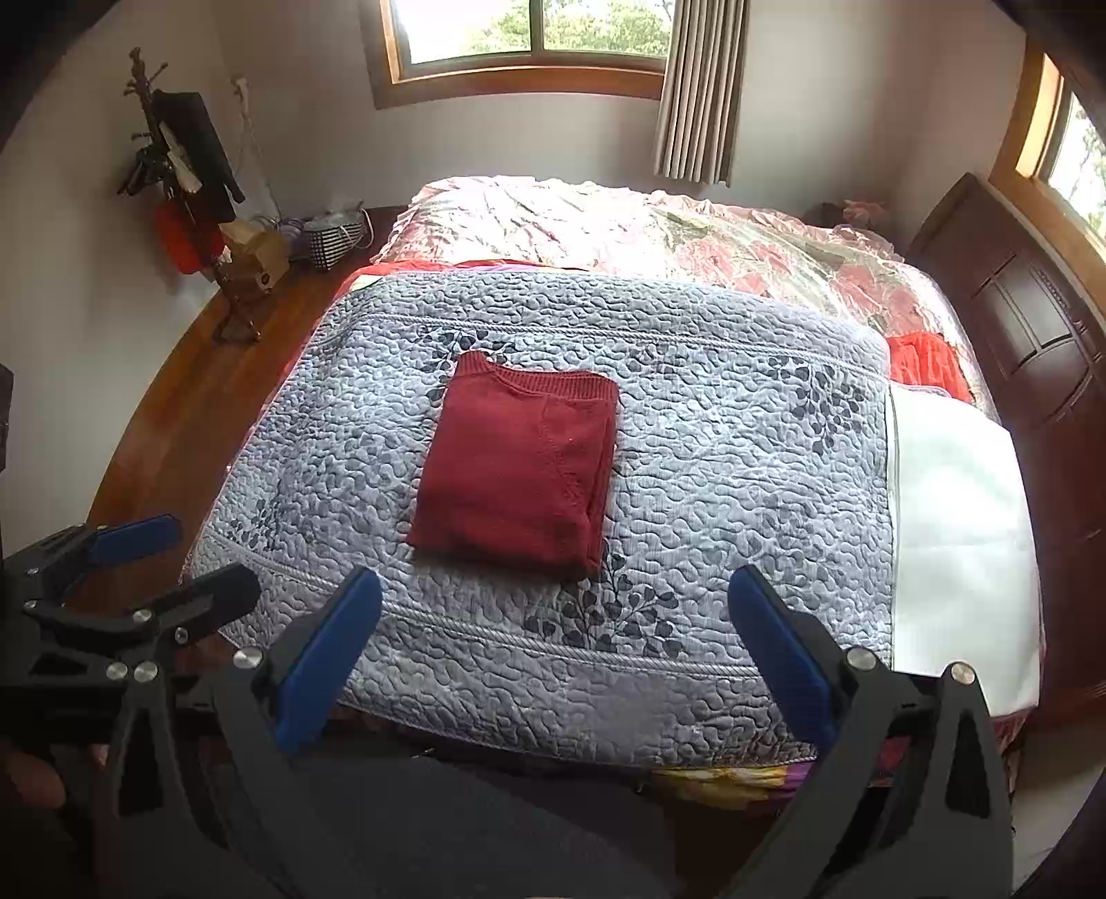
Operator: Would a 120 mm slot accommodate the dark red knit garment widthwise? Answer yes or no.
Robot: No.
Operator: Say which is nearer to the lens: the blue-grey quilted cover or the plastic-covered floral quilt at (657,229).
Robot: blue-grey quilted cover
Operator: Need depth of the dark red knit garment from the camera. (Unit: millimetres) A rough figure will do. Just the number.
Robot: 526
